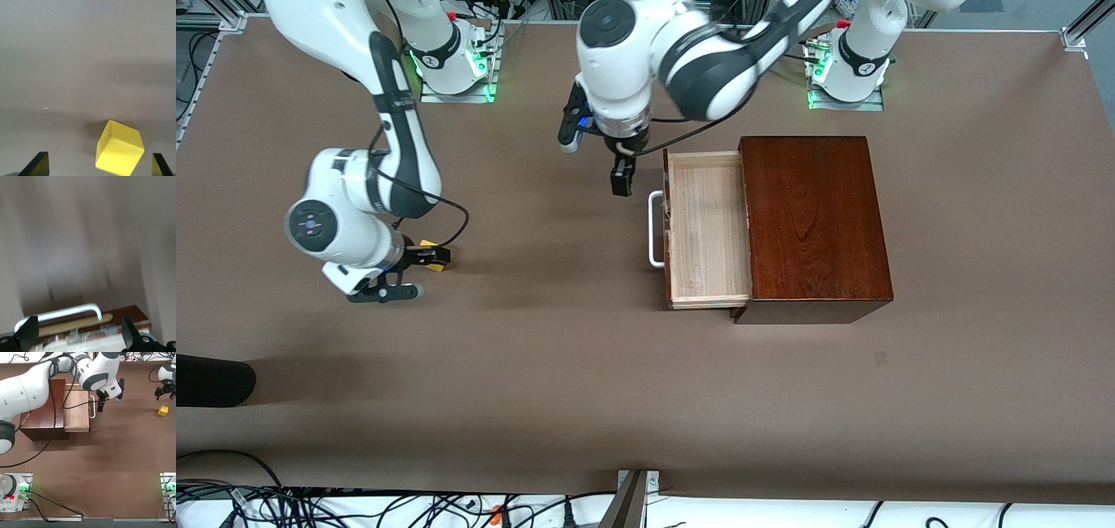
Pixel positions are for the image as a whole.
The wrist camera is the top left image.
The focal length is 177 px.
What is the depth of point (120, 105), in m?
0.254
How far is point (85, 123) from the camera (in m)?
0.261
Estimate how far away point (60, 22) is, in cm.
21.7
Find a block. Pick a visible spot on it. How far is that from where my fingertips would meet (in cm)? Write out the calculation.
Where the fingertips would meet: pixel (102, 157), depth ~ 16.4 cm
Block: pixel (120, 149), depth ~ 22.0 cm
Ahead = object depth - fingertip depth = 22.0 - 16.4 = 5.6 cm
Right of the fingertips ~ 1.9 cm
Down from the fingertips ~ 1.0 cm
Total distance = sqrt(ahead**2 + right**2 + down**2) = sqrt(5.6**2 + 1.9**2 + 1.0**2) = 6.0 cm
